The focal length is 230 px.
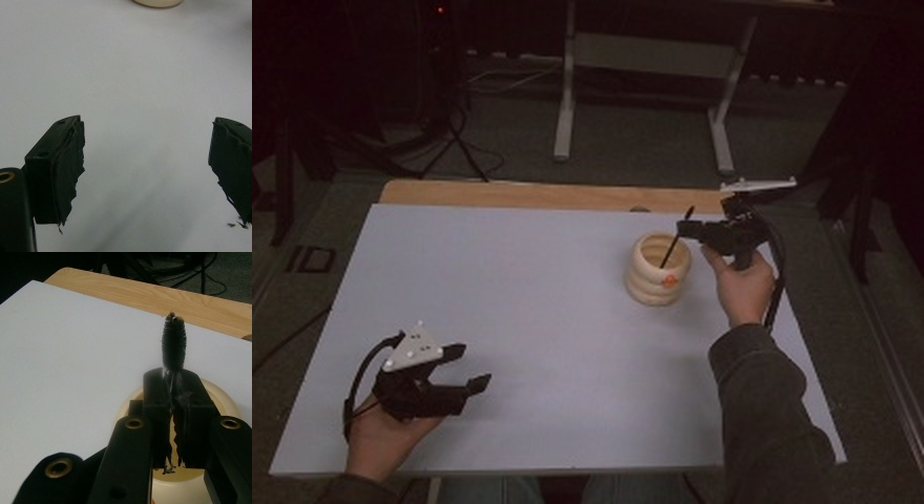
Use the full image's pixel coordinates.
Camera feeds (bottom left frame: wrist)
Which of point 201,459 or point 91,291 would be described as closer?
point 201,459

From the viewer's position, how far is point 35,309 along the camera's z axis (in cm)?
51.1

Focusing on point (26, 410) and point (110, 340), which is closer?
point (26, 410)

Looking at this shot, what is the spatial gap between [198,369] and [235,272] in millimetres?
1355

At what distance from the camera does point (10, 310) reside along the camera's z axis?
540 mm

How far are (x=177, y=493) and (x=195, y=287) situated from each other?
4.721ft

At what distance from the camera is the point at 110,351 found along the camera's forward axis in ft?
1.21

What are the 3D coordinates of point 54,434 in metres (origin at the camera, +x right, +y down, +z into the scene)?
(-0.094, 0.074, 0.310)

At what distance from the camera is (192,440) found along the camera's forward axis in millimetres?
77

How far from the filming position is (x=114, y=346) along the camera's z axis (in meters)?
0.37

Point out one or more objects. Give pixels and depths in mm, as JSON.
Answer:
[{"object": "brush", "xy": [173, 343], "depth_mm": 90}]

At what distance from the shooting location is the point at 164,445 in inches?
3.13

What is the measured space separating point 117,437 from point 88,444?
0.23m

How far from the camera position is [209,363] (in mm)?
300

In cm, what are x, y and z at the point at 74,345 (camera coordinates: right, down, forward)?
(-8.9, -5.7, 40.4)

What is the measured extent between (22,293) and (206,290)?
1.10m

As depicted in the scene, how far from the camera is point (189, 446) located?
3.07 inches

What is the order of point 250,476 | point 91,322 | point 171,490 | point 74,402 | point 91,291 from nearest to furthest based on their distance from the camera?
point 250,476 < point 171,490 < point 74,402 < point 91,322 < point 91,291
